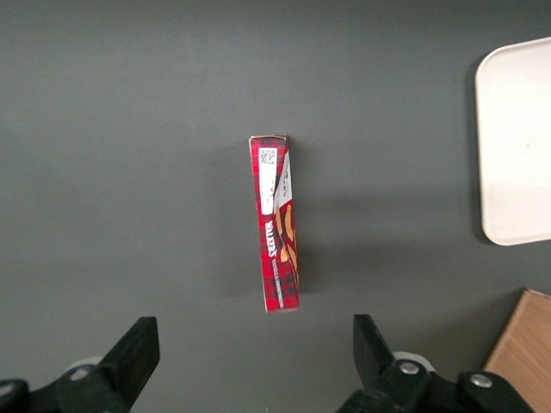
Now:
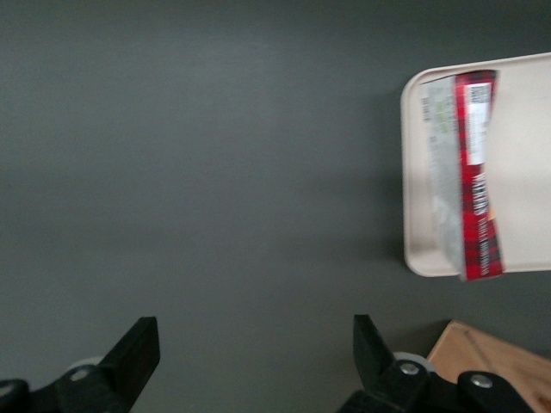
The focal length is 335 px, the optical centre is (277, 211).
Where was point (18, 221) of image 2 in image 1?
[85, 227]
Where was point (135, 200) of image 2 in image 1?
[212, 195]
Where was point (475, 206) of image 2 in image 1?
out of view
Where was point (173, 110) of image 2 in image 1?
[253, 101]
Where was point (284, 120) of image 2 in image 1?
[363, 105]
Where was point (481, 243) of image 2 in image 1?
out of view
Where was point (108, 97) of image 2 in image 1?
[185, 93]
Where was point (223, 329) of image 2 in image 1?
[302, 320]
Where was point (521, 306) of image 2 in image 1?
out of view
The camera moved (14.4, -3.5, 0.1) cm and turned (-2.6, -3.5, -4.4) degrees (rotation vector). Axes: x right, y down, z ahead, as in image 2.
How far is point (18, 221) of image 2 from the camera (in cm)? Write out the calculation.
Match in image 1: (85, 227)
Lens distortion: small
Corrected for the turn = (85, 227) rotated by (2.6, 3.5, 4.4) degrees = (111, 198)
Shift in x = 111 - 18 = 93 px
Pixels from centre = 111 - 277 = -166 px
Depth = (focal length * move right - pixels from centre * move ahead) / shift = (335 * 14.4 - (-166) * 0.1) / 93 = (4824 - (-16.6)) / 93 = 4840.6 / 93 = 52.0 cm
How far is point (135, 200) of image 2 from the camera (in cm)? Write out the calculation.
Match in image 1: (212, 195)
Lens distortion: small
Corrected for the turn = (212, 195) rotated by (2.6, 3.5, 4.4) degrees = (235, 176)
Shift in x = 235 - 135 = 100 px
Pixels from centre = 235 - 277 = -42 px
Depth = (focal length * move right - pixels from centre * move ahead) / shift = (335 * 14.4 - (-42) * 0.1) / 100 = (4824 - (-4.2)) / 100 = 4828.2 / 100 = 48.3 cm
